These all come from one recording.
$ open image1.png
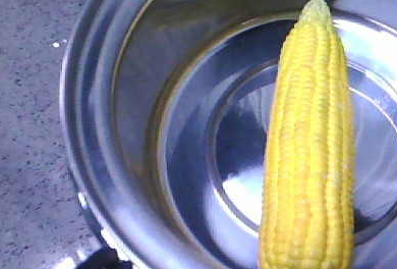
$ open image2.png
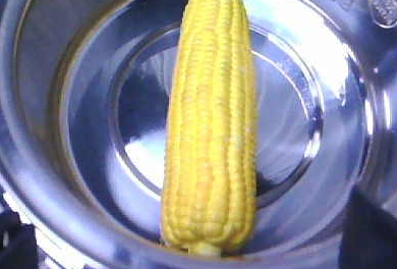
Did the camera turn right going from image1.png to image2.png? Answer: Yes
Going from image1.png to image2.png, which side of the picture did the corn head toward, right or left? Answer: Left
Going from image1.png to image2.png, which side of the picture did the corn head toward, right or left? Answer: Left
